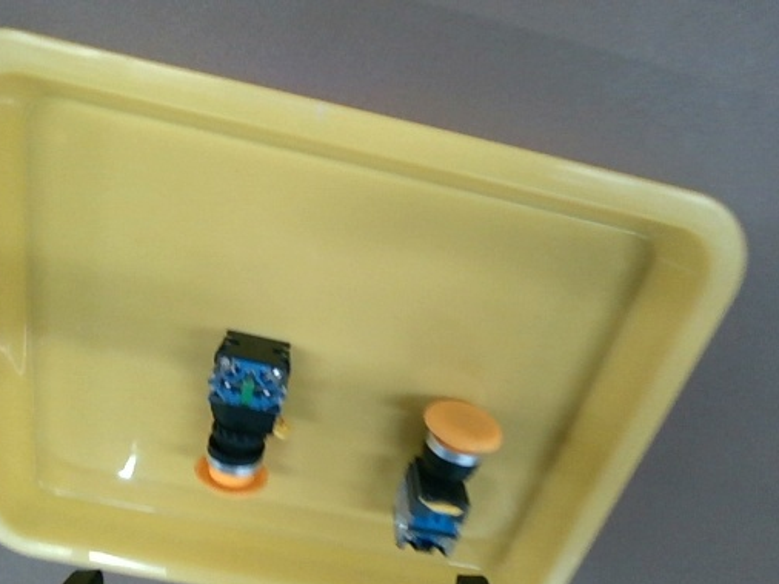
**Suppose the length of the orange-yellow cap at pixel (x=461, y=424) minus the length of the yellow tray at pixel (x=139, y=208) came out above zero. Must something have gone wrong?**
Yes

**Which one is the better candidate to cover up the other by being placed over it, the yellow tray at pixel (x=139, y=208) or the orange-yellow cap at pixel (x=461, y=424)?**
The yellow tray

**Which vertical rule-of-thirds line is the yellow tray at pixel (x=139, y=208) farther from: right or left?**
Right

